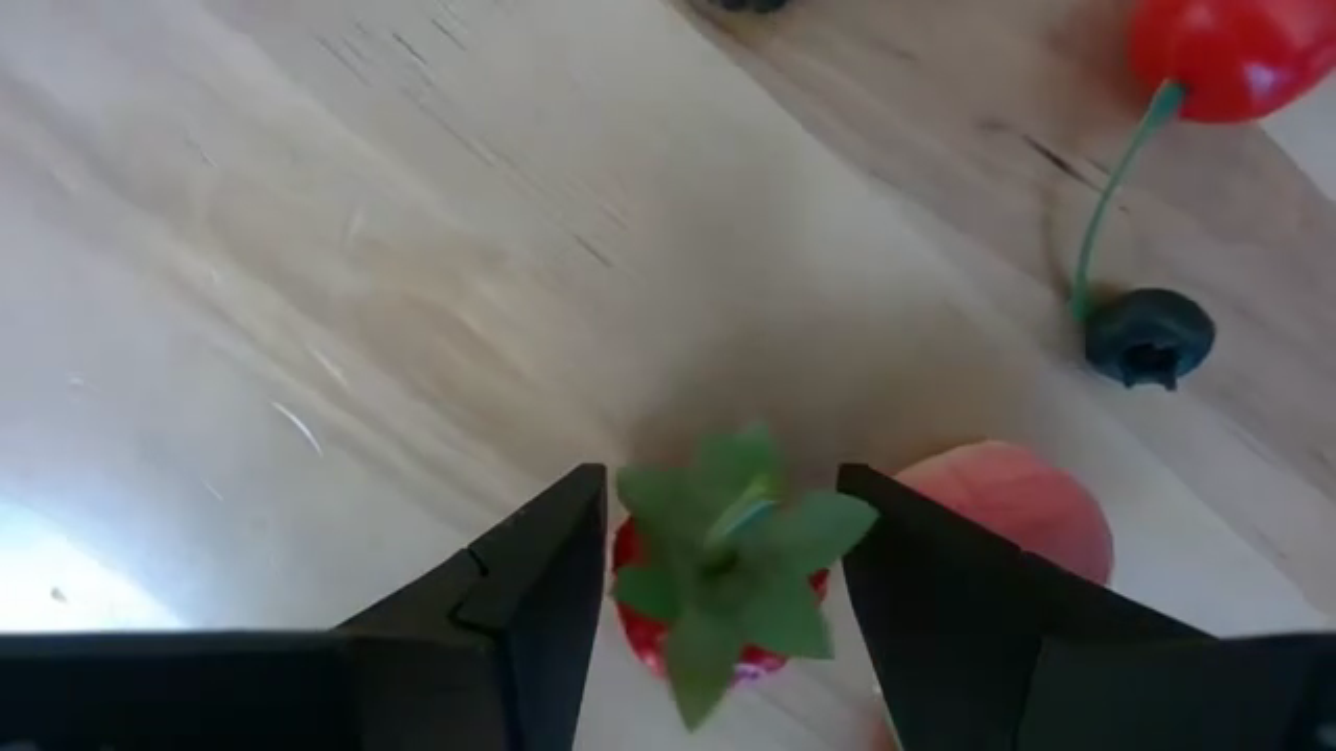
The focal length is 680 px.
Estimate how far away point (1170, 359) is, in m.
0.098
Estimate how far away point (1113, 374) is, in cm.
10.2
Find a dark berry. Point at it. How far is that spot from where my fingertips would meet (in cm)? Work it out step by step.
Where the fingertips would meet: pixel (736, 500), depth ≈ 11.0 cm
Dark berry: pixel (1149, 336), depth ≈ 9.7 cm
Ahead = object depth - fingertip depth = 9.7 - 11.0 = -1.3 cm
Right of the fingertips ≈ 5.9 cm
Down from the fingertips ≈ -2.6 cm
Total distance = √(ahead² + right² + down²) = √((-1.3)² + 5.9² + (-2.6)²) = 6.6 cm
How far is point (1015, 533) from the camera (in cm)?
8.9
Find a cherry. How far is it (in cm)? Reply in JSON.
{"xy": [1232, 51], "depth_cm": 8.2}
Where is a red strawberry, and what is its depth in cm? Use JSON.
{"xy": [723, 606], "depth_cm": 8.3}
